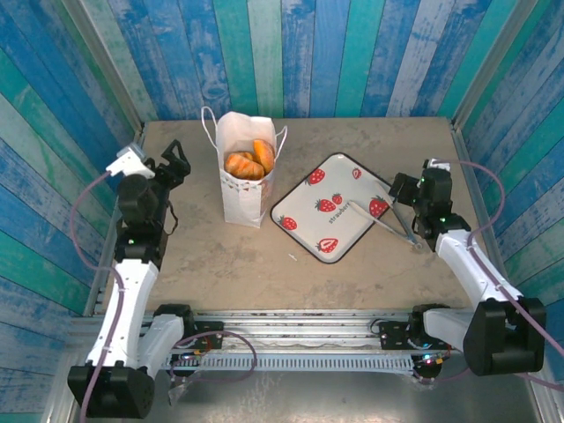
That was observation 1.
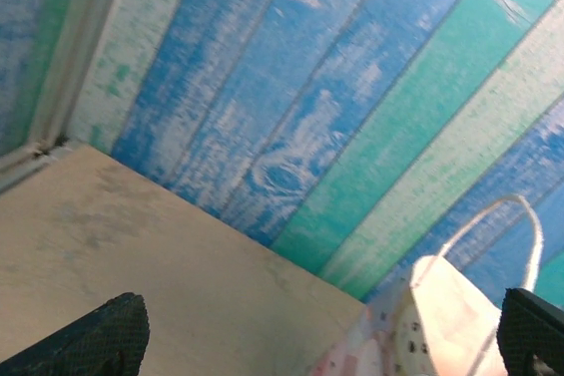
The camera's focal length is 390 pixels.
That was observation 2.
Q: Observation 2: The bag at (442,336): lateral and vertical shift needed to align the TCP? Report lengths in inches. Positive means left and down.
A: (-4.0, +7.7)
